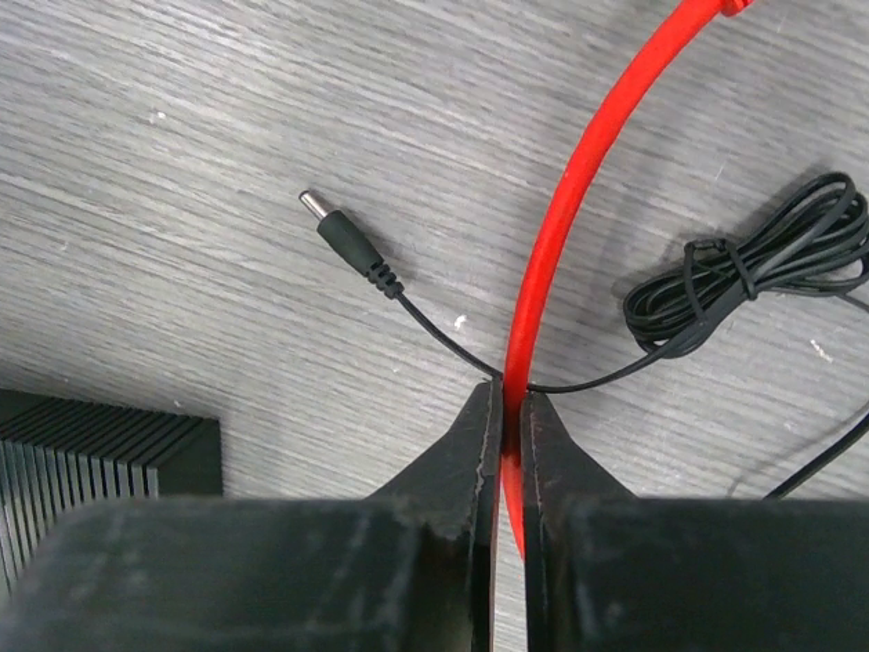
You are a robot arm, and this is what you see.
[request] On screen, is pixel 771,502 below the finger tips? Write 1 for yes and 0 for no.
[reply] 1
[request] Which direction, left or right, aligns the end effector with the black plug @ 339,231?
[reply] left
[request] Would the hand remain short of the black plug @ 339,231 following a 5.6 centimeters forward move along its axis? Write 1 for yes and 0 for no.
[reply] 0
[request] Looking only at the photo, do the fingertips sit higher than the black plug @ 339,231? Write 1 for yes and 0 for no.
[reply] 0
